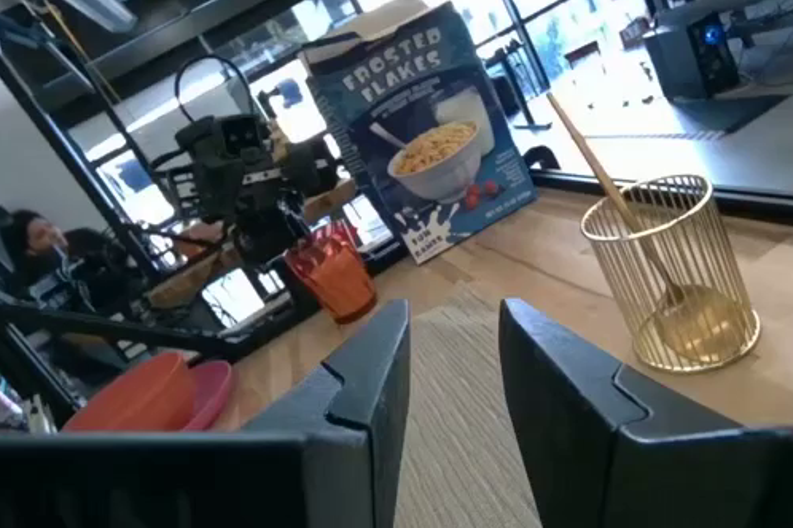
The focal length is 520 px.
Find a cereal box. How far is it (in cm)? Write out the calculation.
Location: (398, 81)
Edge pixels: (367, 14), (471, 235)
Size in pixels = √((471 − 367)² + (235 − 14)²) = 244 px
Physical size ≈ 34.4 cm
Depth = focal length × physical size ÷ size in pixels = 520 × 34.4 ÷ 244 = 73.3 cm
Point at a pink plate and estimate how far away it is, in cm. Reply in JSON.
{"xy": [212, 374], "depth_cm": 70.5}
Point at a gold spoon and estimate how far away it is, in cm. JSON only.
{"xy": [696, 318], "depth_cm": 33.9}
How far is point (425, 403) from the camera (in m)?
0.46
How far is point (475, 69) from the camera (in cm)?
73.6
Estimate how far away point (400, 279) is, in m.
0.76
